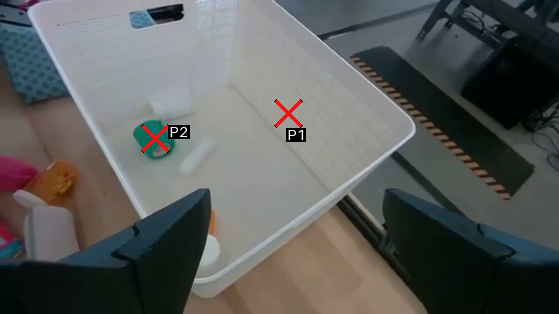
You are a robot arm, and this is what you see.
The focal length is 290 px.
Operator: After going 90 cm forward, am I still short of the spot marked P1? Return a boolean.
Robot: False
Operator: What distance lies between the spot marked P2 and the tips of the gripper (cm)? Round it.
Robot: Roughly 40 cm.
